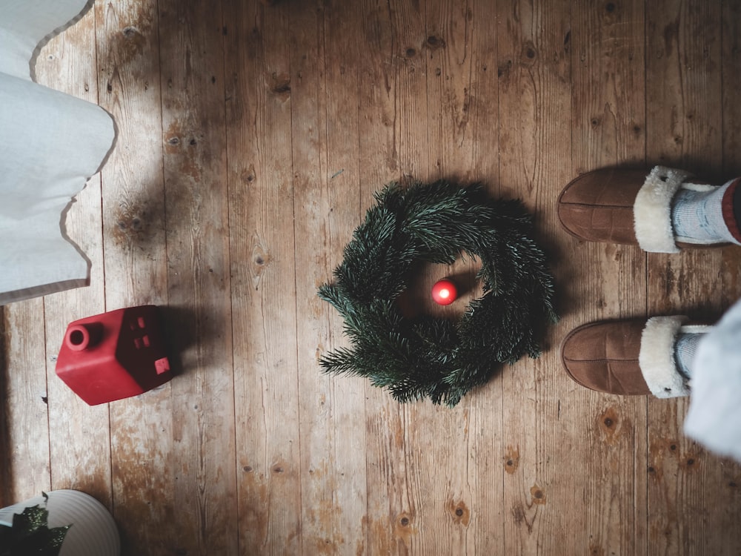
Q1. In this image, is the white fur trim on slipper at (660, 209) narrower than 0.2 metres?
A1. Yes

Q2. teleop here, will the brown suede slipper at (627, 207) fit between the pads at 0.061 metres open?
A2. No

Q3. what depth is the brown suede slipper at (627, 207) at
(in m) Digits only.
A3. 0.67

